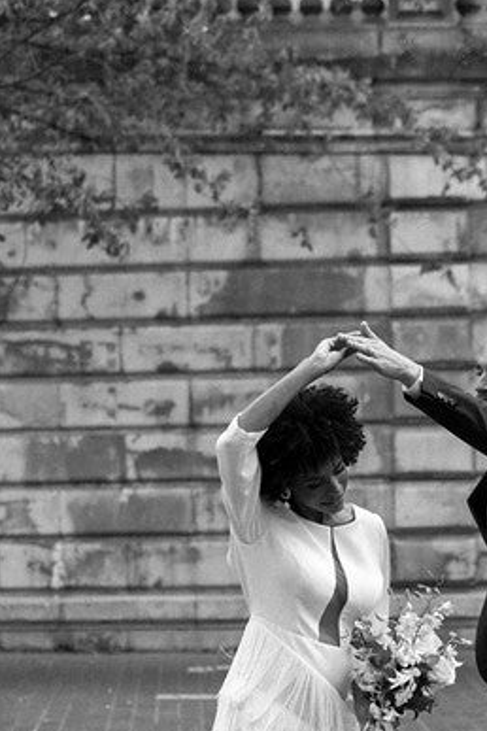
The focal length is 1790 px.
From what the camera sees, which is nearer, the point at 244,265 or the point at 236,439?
the point at 236,439

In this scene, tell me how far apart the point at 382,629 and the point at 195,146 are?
991 centimetres

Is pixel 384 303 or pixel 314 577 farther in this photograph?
pixel 384 303

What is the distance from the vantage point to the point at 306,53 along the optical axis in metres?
15.1

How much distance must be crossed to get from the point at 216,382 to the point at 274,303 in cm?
83

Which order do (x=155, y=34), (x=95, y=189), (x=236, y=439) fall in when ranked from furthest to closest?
(x=95, y=189) → (x=155, y=34) → (x=236, y=439)

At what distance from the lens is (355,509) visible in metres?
5.01

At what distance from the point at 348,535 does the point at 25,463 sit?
10493mm

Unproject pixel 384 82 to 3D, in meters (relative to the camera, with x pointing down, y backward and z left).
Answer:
(-2.40, -15.29, -1.19)

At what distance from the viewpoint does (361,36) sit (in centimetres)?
1531

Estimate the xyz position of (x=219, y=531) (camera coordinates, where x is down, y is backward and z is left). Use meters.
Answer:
(1.39, -14.99, 0.20)

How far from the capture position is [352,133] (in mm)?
15087

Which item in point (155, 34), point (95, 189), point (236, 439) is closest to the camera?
point (236, 439)

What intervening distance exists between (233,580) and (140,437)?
56.6 inches

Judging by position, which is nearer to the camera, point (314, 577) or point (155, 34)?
point (314, 577)

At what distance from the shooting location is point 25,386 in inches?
598

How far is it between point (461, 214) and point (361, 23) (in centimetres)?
184

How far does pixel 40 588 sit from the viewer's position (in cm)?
1509

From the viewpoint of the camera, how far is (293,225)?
15145 mm

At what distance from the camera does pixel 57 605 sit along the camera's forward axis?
15.0 m

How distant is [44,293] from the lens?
49.8 ft

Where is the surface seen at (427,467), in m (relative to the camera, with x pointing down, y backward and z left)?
(0.86, -15.00, -1.55)

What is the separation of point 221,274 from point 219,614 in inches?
112
